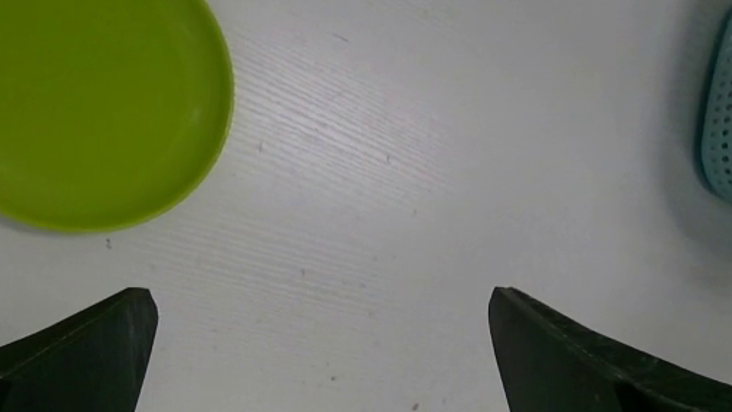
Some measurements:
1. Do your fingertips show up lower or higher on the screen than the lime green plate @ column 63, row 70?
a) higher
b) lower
b
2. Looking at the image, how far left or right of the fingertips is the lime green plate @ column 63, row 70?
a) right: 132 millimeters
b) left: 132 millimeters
b
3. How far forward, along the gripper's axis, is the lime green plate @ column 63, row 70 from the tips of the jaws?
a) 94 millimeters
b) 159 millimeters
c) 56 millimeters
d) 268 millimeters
b
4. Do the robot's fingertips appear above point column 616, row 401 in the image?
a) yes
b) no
a
